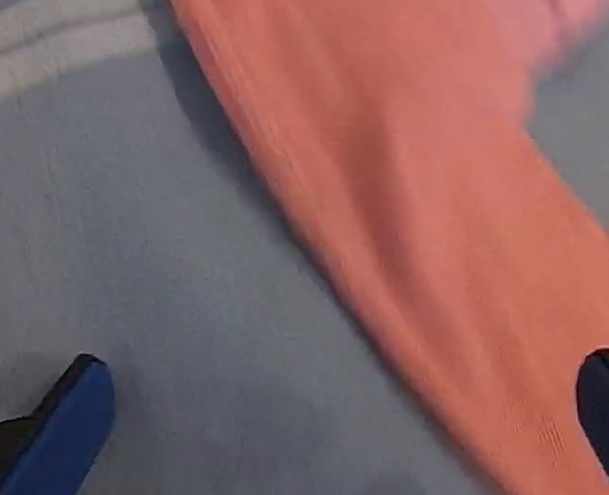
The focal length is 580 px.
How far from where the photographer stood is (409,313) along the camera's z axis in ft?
0.54

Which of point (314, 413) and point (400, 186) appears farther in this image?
point (400, 186)

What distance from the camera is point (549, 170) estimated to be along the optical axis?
8.54 inches

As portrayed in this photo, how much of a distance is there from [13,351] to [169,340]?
0.125 feet

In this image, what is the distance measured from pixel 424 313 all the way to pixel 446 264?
1.8 cm

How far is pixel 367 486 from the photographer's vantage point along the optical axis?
0.467 feet

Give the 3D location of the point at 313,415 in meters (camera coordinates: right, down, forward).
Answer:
(0.002, 0.044, 0.146)

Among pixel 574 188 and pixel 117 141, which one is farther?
pixel 574 188

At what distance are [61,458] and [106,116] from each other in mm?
86

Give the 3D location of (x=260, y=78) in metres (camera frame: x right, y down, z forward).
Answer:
(-0.013, -0.047, 0.158)

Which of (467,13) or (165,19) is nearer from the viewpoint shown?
(165,19)

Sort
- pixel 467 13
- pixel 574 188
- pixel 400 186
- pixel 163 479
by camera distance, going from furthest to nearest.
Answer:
pixel 574 188 → pixel 467 13 → pixel 400 186 → pixel 163 479

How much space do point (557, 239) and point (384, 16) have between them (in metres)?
0.10

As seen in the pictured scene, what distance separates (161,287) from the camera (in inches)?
5.47

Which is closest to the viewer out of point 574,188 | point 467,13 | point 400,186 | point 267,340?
point 267,340

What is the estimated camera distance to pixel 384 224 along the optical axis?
0.540 feet

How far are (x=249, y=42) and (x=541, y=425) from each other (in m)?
0.15

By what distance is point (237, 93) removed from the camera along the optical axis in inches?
6.08

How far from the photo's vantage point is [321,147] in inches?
6.38

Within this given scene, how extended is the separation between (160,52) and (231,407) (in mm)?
97

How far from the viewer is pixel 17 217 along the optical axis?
4.93 inches

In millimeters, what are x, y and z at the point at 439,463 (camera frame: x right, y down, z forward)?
(37, 61, 152)

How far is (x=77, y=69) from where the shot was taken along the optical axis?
13.9 centimetres
